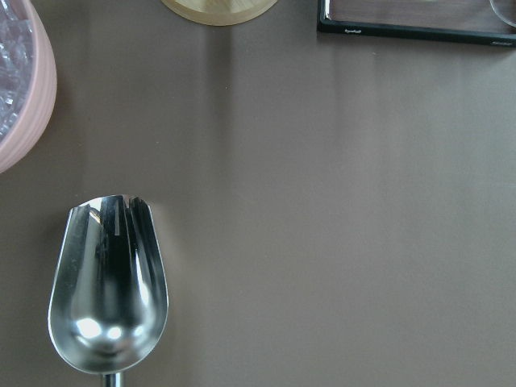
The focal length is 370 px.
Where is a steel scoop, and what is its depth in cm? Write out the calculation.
Location: (108, 308)
Edge pixels: (54, 279), (168, 301)
Size in pixels = √((168 - 54)² + (301 - 279)²) = 116 px
Actual size ≈ 9.5 cm
Depth = focal length × actual size / size in pixels = 370 × 9.5 / 116 = 30.3 cm
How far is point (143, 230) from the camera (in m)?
0.323
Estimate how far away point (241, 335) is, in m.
0.338
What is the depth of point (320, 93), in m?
0.354
